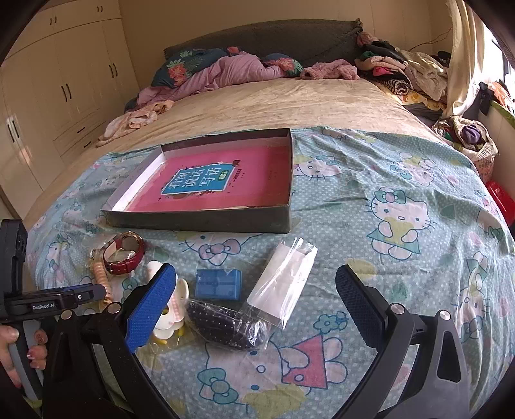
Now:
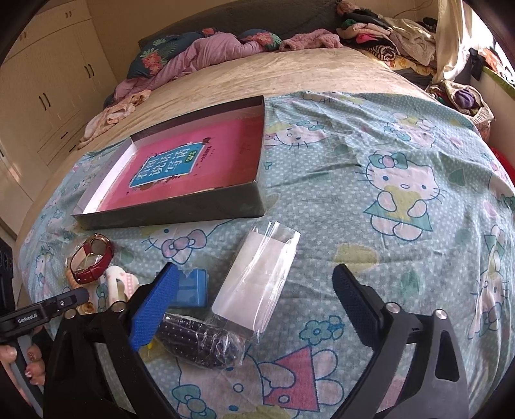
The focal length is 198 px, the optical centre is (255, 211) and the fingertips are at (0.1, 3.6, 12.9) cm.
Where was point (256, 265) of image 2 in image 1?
[284, 269]
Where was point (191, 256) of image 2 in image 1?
[226, 260]
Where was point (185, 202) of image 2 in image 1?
[221, 216]
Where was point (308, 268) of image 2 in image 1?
[323, 275]
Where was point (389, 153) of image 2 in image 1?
[391, 190]
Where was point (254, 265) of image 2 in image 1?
[283, 269]
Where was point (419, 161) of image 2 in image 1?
[416, 197]
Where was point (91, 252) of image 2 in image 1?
[121, 248]
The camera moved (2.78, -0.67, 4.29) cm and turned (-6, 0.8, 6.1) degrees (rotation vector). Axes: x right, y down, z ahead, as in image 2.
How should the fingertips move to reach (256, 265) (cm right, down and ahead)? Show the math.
Same point in image 1: (284, 269)
Lens distortion: small
With the camera's turn undone = (284, 269) rotated by (6, -0.8, -6.1) degrees = (285, 244)
Parallax in x = 285 − 256 = 29 px
Pixels from centre = 285 − 255 = 30 px
Depth = (focal length × move right − pixels from centre × move ahead) / parallax = (198 × 2.78 − 30 × 4.29) / 29 = (550.44 − 128.7) / 29 = 421.74 / 29 = 14.5 cm
Right of the camera = (x − centre x) × depth / focal length = (256 − 255) × 14.5 / 198 = 0.1 cm
Down from the camera = (y − centre y) × depth / focal length = (265 − 211) × 14.5 / 198 = 4.0 cm
From the fingertips = (right, down, depth) − fingertips = (0.1, 4.0, 14.5) − (0.1, 3.6, 12.9) = (0.0, 0.4, 1.6) cm
Between the fingers? maybe
